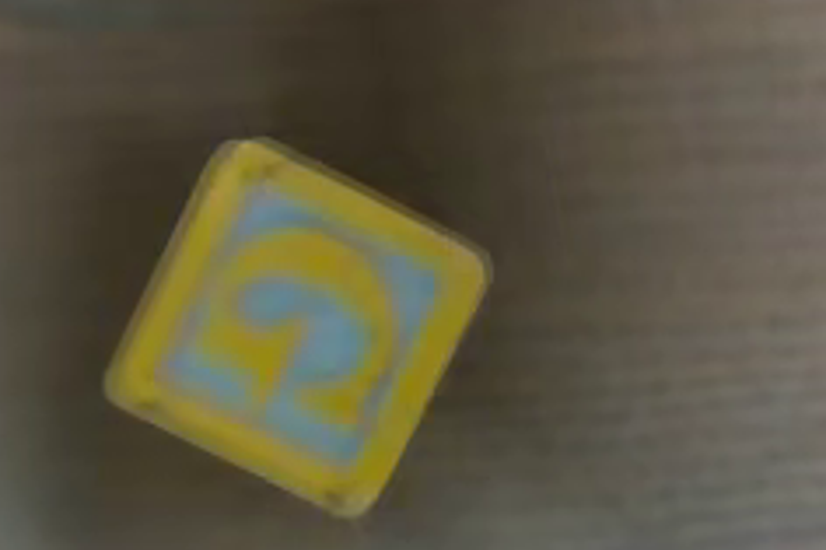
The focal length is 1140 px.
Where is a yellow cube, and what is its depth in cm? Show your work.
Location: (309, 299)
Opposite edges: (230, 461), (365, 191)
Size in pixels = √((365 − 230)² + (461 − 191)²) = 302 px
Actual size ≈ 3.1 cm
Distance from the camera = focal length × actual size ÷ size in pixels = 1140 × 3.1 ÷ 302 = 11.7 cm
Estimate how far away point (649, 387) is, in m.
0.148
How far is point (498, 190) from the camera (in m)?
0.147
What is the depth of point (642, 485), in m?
0.148
